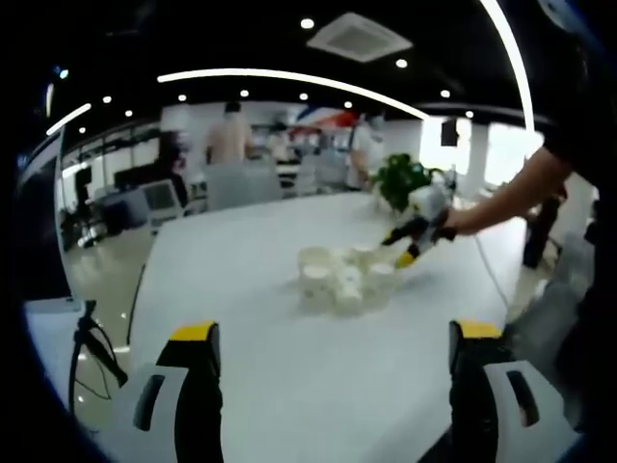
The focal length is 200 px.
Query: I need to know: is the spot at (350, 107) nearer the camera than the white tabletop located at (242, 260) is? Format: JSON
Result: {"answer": false}
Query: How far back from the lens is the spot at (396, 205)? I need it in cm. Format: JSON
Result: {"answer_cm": 87.0}
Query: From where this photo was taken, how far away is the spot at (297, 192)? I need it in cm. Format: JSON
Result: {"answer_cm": 255.2}
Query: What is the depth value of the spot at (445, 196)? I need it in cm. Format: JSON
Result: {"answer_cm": 36.8}
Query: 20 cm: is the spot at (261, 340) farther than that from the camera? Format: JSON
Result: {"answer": true}
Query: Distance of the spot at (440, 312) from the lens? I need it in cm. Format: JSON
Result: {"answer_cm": 38.1}
